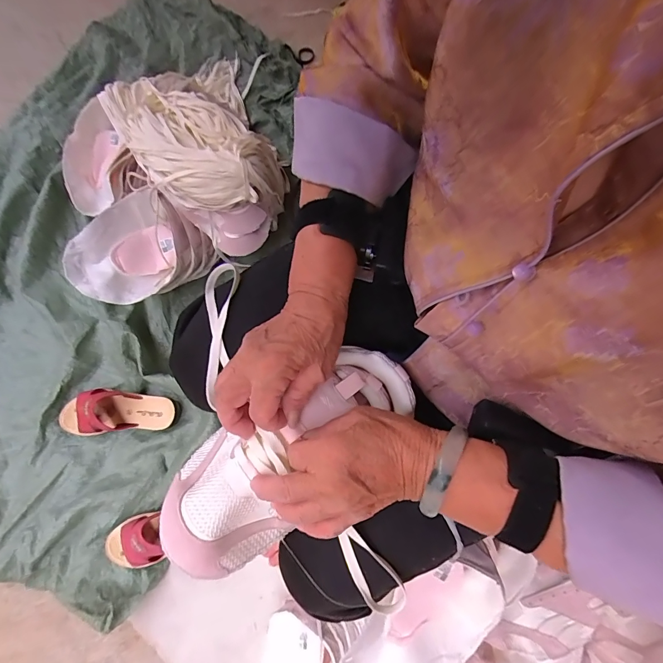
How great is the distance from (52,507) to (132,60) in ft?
3.538

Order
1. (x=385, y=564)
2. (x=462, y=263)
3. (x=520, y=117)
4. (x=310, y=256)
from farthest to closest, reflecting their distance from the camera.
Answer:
(x=385, y=564), (x=310, y=256), (x=462, y=263), (x=520, y=117)

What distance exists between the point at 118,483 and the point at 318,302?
0.674 metres

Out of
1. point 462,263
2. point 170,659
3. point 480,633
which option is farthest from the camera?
point 170,659

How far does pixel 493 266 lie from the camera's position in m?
0.236

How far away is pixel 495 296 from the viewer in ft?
0.772

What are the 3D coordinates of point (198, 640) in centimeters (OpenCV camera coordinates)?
(-23.5, 54.8, 67.8)

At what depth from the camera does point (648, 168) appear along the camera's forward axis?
0.178 metres

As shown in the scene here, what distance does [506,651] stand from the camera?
54.1cm

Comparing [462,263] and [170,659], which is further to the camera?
[170,659]

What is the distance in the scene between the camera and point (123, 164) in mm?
707

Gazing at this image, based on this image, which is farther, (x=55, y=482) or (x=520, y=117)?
(x=55, y=482)

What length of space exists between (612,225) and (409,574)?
31.9 cm

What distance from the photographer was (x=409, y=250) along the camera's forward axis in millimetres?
290

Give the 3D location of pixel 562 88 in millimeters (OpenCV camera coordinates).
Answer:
(116, -122, 193)

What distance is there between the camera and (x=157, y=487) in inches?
28.99

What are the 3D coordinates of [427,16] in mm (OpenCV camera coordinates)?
(59, -192, 234)

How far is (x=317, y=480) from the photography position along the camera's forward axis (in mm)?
266

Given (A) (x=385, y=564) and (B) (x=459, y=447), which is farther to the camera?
(A) (x=385, y=564)

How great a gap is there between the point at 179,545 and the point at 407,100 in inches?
14.97

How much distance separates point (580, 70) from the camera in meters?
0.182

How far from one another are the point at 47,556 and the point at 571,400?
88.6 centimetres

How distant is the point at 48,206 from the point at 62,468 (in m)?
0.549
